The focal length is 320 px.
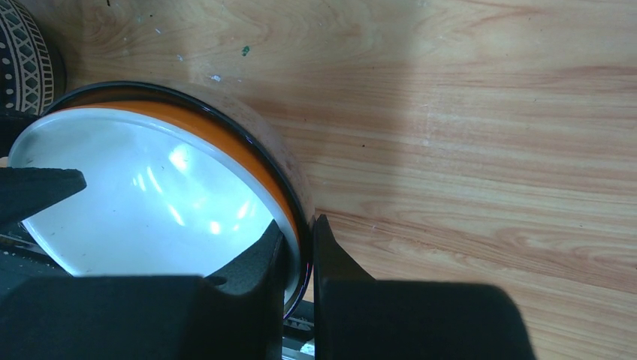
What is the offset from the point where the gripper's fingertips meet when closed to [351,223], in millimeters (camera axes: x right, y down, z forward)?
(28, 8, 48)

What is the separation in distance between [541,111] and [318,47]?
117mm

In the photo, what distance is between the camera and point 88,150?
132 millimetres

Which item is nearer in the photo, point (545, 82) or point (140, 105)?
point (140, 105)

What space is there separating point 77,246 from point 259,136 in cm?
10.7

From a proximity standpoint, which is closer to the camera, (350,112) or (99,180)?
(99,180)

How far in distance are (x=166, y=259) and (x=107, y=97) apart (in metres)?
0.09

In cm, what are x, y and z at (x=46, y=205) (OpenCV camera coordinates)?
(-9.9, 1.0, 11.8)

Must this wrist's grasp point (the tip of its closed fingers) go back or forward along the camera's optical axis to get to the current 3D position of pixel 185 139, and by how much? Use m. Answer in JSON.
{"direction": "back", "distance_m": 0.051}

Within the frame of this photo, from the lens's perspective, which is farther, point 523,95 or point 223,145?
point 523,95

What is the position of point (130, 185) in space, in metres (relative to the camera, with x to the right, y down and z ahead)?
(-0.091, 0.004, 0.157)

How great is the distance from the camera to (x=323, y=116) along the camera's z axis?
185 millimetres

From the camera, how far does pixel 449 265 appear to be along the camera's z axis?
18.9cm

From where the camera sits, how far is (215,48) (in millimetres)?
190

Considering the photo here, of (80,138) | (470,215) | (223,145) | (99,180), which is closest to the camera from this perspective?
(223,145)

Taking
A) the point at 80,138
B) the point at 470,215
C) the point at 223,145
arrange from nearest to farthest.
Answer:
the point at 223,145
the point at 80,138
the point at 470,215

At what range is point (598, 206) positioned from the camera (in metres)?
0.16

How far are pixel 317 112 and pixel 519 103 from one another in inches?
4.08

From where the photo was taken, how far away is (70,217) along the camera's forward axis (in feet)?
0.48

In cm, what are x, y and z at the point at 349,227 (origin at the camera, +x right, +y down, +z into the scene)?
(2.1, 3.0, 19.8)

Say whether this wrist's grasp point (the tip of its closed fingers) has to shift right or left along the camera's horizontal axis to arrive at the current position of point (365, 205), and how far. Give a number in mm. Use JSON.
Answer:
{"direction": "right", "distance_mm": 36}

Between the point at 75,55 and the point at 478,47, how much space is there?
9.77 inches

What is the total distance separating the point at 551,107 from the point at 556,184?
4.0 cm

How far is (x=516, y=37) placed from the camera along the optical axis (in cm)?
15.3

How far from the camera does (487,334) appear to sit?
30 millimetres

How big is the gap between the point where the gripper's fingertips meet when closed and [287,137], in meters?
0.06

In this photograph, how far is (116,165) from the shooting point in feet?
0.49
